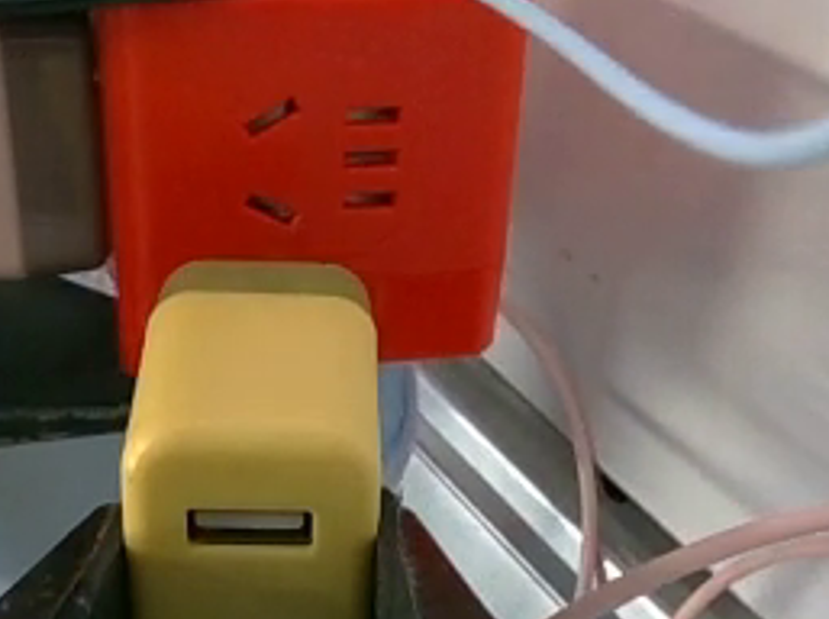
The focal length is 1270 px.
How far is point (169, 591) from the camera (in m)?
0.112
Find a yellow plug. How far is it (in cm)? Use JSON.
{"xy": [249, 443], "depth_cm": 12.3}
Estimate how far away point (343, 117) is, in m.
0.174
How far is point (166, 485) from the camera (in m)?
0.123
